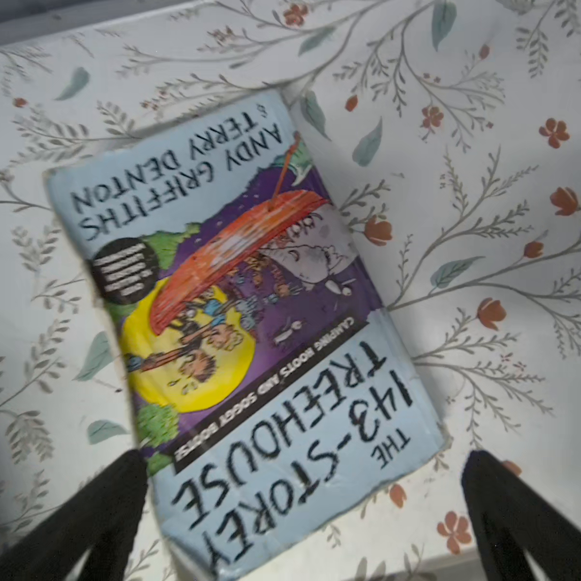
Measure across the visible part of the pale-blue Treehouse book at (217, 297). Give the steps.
Actual size ≈ 19.6 cm
Edges: (146, 141), (323, 526)
Apparent size = √((323 − 146)² + (526 − 141)²) = 424 px
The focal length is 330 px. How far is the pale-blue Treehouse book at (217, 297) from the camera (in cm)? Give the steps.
Depth = focal length × actual size / apparent size = 330 × 19.6 / 424 = 15.3 cm
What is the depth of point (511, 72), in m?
0.198
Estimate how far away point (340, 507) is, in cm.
14.4
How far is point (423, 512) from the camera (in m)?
0.166
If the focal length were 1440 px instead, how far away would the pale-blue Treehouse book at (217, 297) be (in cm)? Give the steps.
Depth = focal length × actual size / apparent size = 1440 × 19.6 / 424 = 66.6 cm
